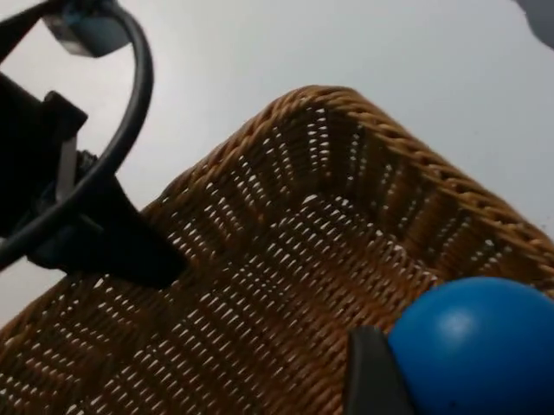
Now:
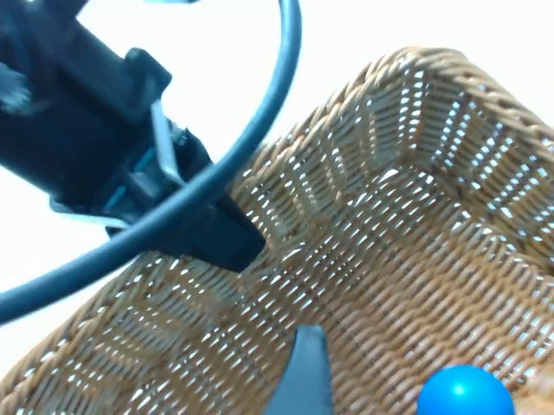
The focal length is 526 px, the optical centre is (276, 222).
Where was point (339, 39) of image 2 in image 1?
[274, 61]
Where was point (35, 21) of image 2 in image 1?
out of view
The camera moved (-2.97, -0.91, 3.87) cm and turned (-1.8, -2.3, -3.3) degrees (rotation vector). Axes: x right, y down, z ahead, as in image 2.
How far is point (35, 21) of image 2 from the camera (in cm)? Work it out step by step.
In image 1: out of view, so can't triangulate
Depth: about 16.3 cm
